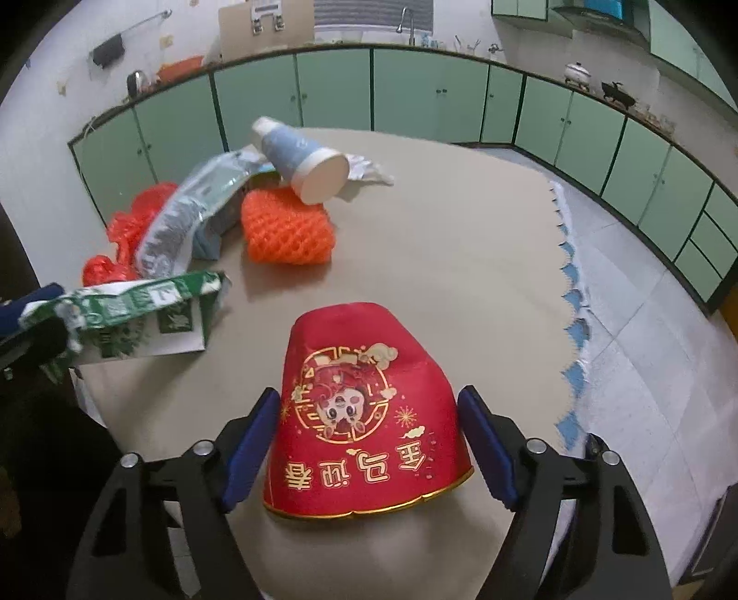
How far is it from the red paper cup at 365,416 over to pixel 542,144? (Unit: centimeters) About 254.4 centimeters.
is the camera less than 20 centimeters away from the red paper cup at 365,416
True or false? True.
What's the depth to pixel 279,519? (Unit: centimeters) About 10.9 centimeters.
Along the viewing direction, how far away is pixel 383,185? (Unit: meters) About 0.306 meters.
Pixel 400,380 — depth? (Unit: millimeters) About 108 millimeters.
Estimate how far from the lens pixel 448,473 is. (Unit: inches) About 3.7 inches.
